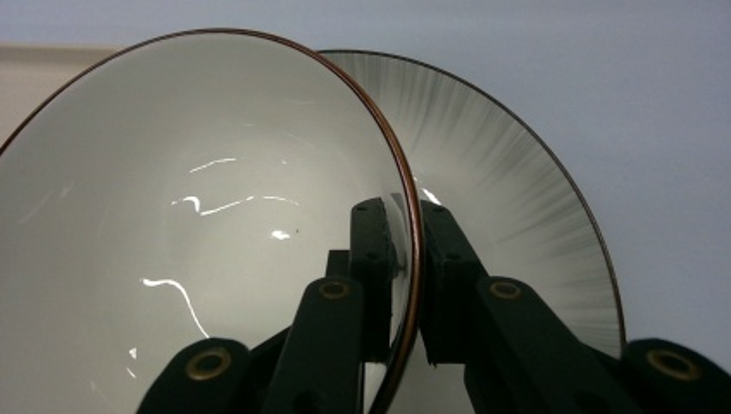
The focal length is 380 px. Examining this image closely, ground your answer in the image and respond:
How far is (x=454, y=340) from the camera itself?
7.5cm

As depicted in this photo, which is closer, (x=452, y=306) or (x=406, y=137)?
(x=452, y=306)

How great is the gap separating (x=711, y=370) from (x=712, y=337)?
0.09m

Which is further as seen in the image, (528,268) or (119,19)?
(119,19)

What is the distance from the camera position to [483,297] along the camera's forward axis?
0.217ft

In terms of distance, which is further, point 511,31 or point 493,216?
point 511,31

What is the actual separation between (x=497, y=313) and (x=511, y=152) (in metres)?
0.07

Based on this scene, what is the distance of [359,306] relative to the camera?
0.06 m

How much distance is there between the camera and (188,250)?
15.1 centimetres

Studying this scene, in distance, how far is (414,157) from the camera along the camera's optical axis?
142 mm

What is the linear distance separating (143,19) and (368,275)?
0.659 ft

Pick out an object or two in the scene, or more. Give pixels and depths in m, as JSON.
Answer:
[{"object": "plate", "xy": [526, 199], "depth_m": 0.123}]

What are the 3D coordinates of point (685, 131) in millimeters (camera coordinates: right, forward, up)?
(113, 131, 26)

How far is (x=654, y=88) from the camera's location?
137 millimetres

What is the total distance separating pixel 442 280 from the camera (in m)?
0.07

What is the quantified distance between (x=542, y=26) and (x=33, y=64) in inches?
9.93

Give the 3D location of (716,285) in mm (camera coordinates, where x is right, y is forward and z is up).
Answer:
(111, 118, -25)

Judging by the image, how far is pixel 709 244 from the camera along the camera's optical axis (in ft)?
0.40
